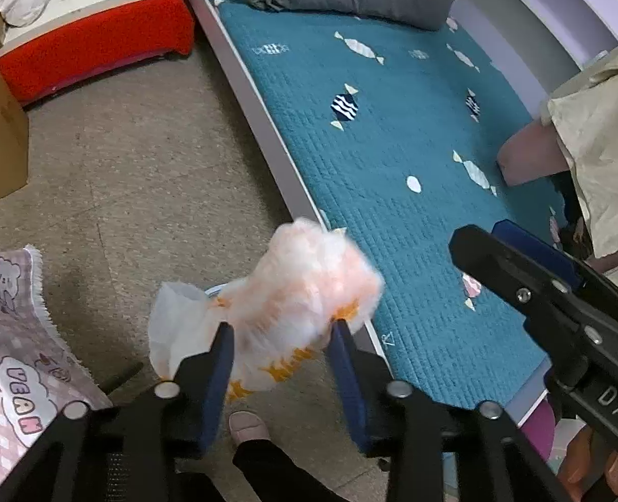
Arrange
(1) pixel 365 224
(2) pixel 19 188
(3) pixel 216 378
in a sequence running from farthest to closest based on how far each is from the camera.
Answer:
(2) pixel 19 188
(1) pixel 365 224
(3) pixel 216 378

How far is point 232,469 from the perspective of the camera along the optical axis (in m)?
0.774

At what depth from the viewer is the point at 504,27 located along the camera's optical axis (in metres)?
0.947

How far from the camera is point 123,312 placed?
2.644 feet

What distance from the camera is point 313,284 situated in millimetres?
127

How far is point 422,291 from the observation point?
0.612m

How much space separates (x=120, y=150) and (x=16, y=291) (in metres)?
0.751

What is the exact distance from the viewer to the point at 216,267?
93.0 cm

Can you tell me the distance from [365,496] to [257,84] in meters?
1.352

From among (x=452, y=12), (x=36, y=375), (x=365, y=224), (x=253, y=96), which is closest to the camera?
(x=36, y=375)

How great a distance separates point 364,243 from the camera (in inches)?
23.74

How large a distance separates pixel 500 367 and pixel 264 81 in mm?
899

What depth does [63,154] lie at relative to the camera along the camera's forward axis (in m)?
0.854

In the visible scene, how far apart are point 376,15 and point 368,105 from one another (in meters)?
0.481

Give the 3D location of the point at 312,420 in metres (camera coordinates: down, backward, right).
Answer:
(0.535, -0.890, 0.021)

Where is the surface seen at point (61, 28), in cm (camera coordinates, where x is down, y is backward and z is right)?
(-78.1, -60.5, -82.7)

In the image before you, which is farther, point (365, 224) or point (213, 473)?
point (213, 473)

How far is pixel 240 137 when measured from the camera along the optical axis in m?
1.075

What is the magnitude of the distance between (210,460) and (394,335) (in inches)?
26.92

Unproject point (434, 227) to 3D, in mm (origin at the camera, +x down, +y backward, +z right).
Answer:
(-54, -670, 286)

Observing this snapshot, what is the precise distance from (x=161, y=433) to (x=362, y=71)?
91.0 centimetres

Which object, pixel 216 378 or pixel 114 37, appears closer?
pixel 216 378

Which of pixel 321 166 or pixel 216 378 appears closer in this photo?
pixel 216 378
